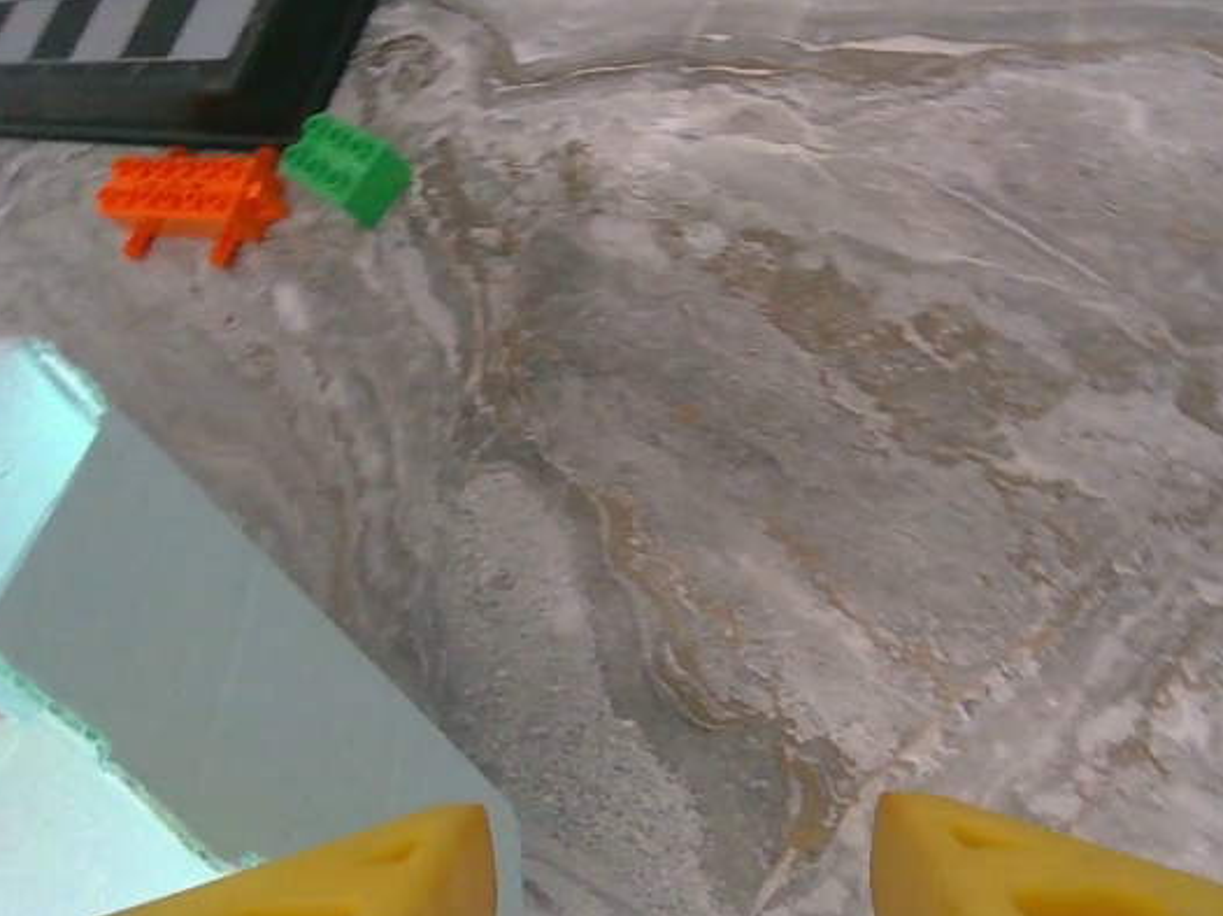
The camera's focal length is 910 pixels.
Q1. need width of the green brick at (349, 166)
Measure in cm. Digits only.
A1. 3.3

Q2. depth from camera for the green brick at (349, 166)
Measure in cm. Digits only.
A2. 36.8

Q3. What's the camera's distance to the orange brick at (191, 196)? Measure in cm. Digits only.
A3. 40.2

